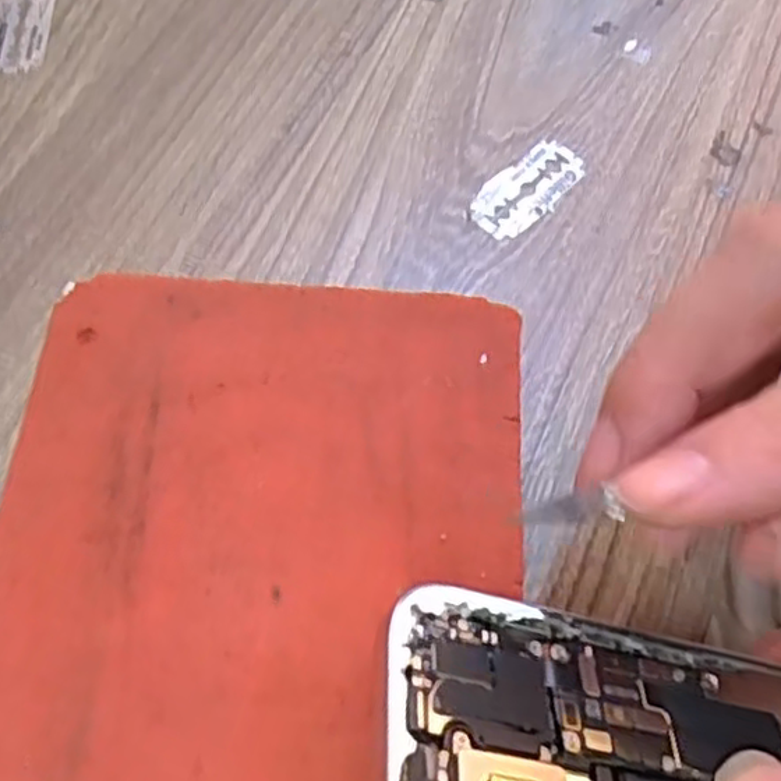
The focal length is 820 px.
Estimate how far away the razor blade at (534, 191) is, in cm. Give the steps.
Opposite edges: (479, 229), (578, 155)
Actual span: about 4.0 cm
Span in pixels = sqrt((578 - 479)^2 + (229 - 155)^2) = 124 px
Depth = focal length * actual span / span in pixels = 820 * 4.0 / 124 = 26.5 cm
